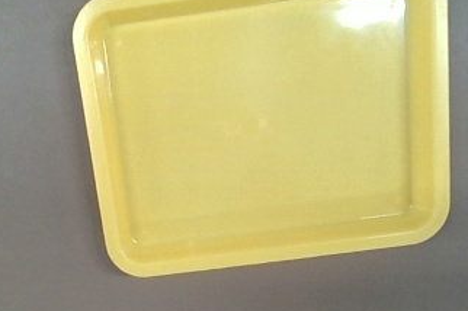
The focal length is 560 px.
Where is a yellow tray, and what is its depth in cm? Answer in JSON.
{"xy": [265, 106], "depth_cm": 54.2}
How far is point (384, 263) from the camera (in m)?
0.573
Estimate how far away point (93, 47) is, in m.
0.515
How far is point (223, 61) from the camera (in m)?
0.533
